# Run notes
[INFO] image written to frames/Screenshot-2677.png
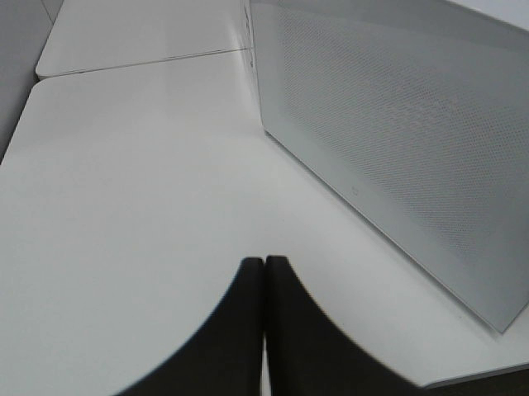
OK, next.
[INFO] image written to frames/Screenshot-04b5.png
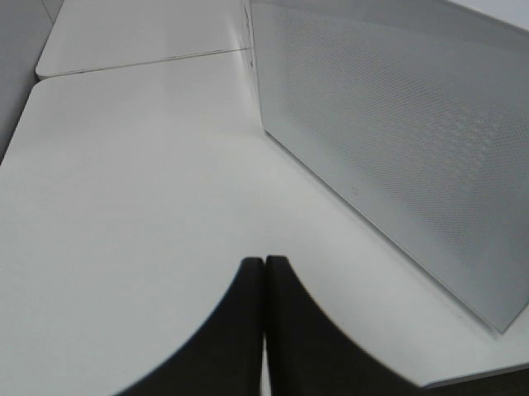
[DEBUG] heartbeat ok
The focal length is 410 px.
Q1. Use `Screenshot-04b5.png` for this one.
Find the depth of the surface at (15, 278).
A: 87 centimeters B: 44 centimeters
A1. B

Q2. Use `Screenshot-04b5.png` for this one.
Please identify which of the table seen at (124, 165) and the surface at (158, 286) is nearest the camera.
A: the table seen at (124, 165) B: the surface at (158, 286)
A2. B

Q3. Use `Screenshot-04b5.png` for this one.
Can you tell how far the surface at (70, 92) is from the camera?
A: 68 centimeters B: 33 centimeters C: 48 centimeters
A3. A

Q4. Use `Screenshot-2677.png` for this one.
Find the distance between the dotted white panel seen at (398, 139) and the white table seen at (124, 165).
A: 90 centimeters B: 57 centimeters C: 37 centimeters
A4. C

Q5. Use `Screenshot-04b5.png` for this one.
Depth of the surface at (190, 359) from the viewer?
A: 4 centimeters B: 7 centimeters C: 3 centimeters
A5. B

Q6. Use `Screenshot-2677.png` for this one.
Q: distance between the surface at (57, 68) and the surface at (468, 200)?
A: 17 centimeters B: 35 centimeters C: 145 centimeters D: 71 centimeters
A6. D

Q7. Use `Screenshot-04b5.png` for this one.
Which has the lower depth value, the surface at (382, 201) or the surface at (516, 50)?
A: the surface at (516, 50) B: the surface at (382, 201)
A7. A

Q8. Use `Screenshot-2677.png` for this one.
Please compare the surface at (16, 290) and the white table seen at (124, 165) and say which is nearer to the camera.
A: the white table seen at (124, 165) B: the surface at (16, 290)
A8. B

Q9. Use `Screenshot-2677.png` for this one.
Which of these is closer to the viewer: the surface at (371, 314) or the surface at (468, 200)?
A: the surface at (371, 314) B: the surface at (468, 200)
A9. B

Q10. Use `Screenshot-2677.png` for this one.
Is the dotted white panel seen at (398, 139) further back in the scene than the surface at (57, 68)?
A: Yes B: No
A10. B

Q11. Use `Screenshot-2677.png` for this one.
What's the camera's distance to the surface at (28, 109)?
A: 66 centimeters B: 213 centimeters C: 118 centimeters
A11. A

